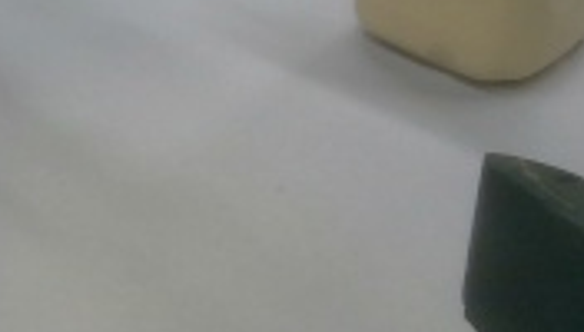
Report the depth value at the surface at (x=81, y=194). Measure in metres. I'd estimate 0.250 m.
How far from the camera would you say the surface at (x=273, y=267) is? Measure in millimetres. Somewhere near 227 mm.
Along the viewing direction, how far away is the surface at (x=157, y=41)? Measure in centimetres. It's roughly 32.7 cm from the lens.
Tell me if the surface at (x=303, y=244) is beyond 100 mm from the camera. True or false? true
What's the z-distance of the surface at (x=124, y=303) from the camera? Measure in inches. The camera is 8.5 in from the surface at (x=124, y=303).
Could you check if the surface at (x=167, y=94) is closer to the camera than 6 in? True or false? false
